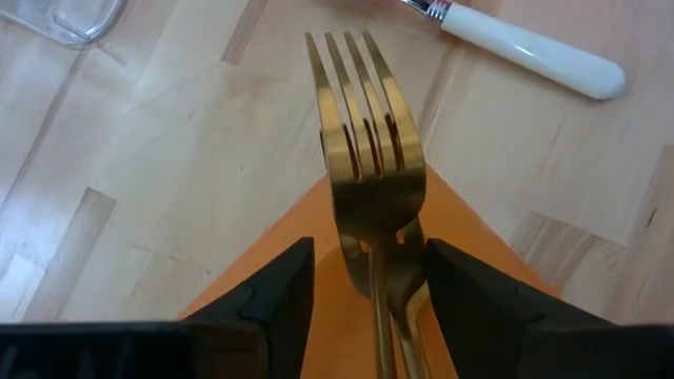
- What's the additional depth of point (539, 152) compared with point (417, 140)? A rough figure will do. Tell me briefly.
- Taking point (417, 140) as the reference, point (539, 152) is farther away by 7 cm.
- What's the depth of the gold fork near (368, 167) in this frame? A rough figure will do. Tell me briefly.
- The depth of the gold fork near (368, 167) is 9 cm.
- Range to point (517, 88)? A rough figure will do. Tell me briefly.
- Point (517, 88) has a depth from the camera of 16 cm.
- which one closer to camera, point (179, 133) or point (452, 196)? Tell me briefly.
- For point (179, 133) versus point (452, 196), closer to the camera is point (452, 196).
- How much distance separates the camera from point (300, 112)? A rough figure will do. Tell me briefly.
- Relative to the camera, point (300, 112) sits at a depth of 18 cm.
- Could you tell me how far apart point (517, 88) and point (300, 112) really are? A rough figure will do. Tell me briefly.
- The actual distance between point (517, 88) and point (300, 112) is close to 11 cm.
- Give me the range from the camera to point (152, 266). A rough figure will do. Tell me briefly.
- Measured from the camera, point (152, 266) is 18 cm away.
